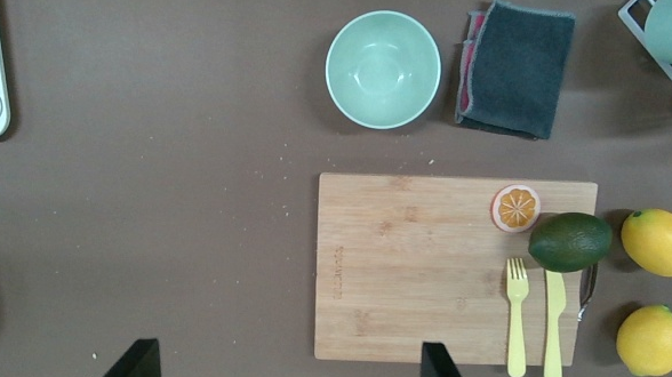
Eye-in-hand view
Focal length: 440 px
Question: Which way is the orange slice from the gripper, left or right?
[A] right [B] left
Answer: [A]

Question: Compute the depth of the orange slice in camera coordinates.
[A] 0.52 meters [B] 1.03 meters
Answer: [A]

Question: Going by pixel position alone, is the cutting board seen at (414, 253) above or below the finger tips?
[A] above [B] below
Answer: [A]

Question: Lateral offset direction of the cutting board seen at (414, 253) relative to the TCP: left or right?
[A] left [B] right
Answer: [B]

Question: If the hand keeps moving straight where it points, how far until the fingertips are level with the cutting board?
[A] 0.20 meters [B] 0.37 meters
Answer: [B]

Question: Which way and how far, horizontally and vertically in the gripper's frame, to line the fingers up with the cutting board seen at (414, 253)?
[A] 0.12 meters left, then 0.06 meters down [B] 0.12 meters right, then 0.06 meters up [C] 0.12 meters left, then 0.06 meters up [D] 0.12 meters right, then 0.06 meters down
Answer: [D]

